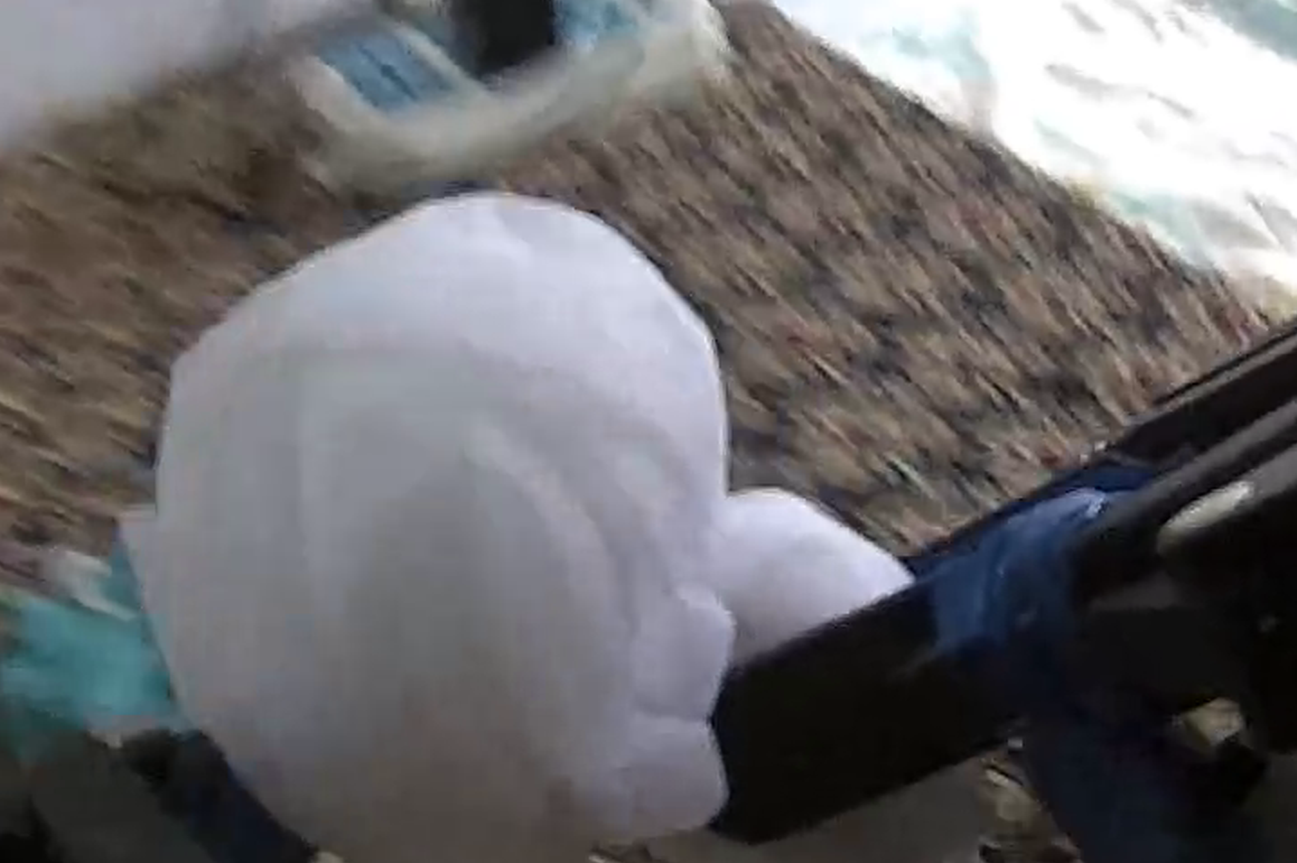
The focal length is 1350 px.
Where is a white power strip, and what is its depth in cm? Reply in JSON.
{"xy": [403, 121], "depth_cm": 50.4}
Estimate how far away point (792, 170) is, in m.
0.52
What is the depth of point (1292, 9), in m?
0.87
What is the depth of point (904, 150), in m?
0.52
